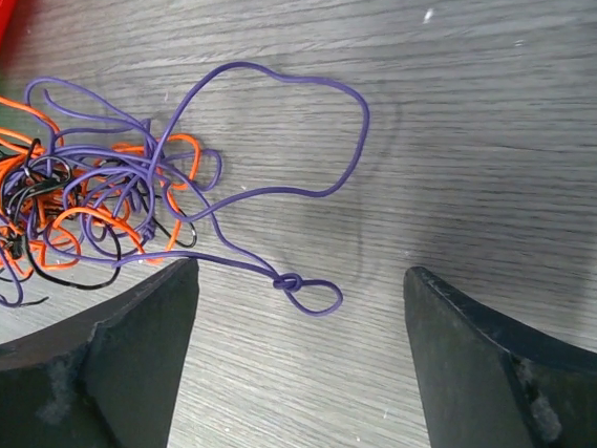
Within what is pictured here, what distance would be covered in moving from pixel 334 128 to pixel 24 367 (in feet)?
0.386

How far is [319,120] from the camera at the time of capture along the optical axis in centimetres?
15.7

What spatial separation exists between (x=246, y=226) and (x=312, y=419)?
0.088 meters

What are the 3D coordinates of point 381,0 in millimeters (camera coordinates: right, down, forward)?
(25, -67, 135)

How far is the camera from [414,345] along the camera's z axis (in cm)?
13.3

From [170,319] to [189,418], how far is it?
0.149 meters

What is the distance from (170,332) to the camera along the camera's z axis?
122mm

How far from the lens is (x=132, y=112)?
208 millimetres

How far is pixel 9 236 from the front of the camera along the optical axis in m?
0.198

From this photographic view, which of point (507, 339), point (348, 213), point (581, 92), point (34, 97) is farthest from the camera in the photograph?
point (34, 97)

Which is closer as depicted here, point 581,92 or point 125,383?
point 125,383

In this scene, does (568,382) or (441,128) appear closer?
(568,382)

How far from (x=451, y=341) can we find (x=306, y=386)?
0.106 metres

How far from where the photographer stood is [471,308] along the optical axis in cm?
10.2

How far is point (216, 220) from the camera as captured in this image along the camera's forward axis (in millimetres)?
196

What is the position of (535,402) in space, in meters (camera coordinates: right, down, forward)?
(0.034, 0.026, 0.064)

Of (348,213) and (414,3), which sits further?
(348,213)

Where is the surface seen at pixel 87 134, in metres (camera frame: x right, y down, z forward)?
(-0.107, -0.045, 0.230)

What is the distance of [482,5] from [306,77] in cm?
5.9

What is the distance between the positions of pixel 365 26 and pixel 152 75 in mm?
100

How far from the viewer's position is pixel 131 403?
0.096 m

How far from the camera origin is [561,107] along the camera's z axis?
0.384 ft

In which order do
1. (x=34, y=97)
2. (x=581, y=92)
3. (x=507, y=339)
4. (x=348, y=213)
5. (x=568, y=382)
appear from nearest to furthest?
(x=568, y=382) < (x=507, y=339) < (x=581, y=92) < (x=348, y=213) < (x=34, y=97)
